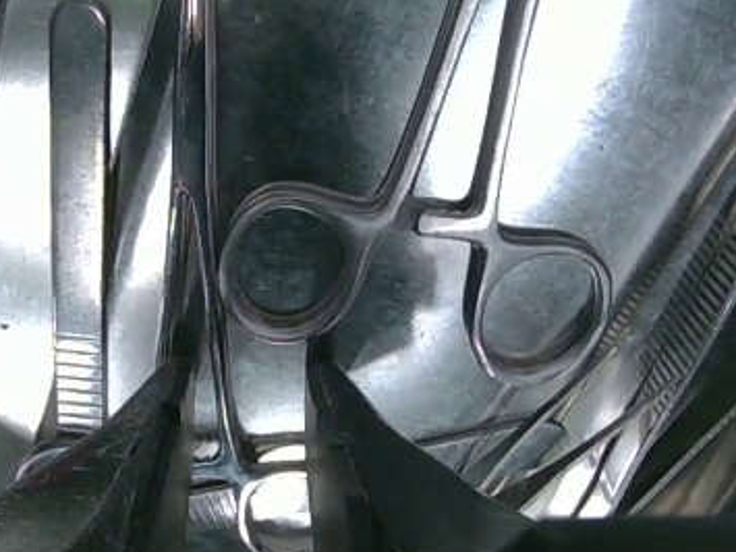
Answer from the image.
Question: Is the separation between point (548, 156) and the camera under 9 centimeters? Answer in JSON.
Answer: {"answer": false}

